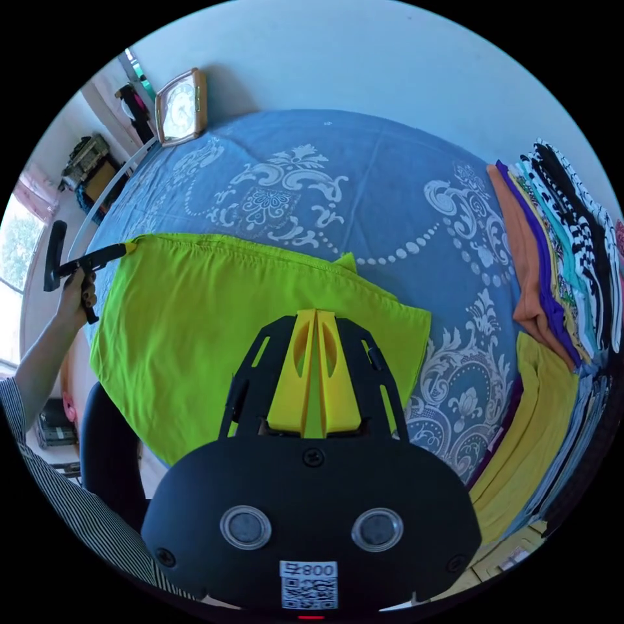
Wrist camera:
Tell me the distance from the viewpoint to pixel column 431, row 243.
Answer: 371 mm.
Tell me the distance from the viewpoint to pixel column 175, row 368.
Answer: 358 mm.
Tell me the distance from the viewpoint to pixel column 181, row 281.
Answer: 406 mm.
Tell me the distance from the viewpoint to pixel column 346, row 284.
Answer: 326 mm.
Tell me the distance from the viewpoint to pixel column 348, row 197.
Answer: 425 mm.
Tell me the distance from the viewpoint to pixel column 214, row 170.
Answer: 543 mm.
